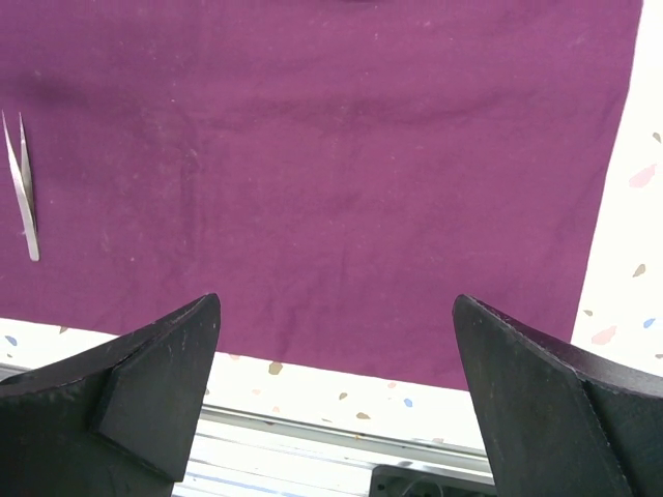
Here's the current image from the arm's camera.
Input: In a straight line, how far is the cloth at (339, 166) from the fingertips?
a: 18.3 cm
b: 9.9 cm
Output: a
Input: from the fingertips, is the thin silver instrument under 20 cm away
a: Yes
b: No
Output: b
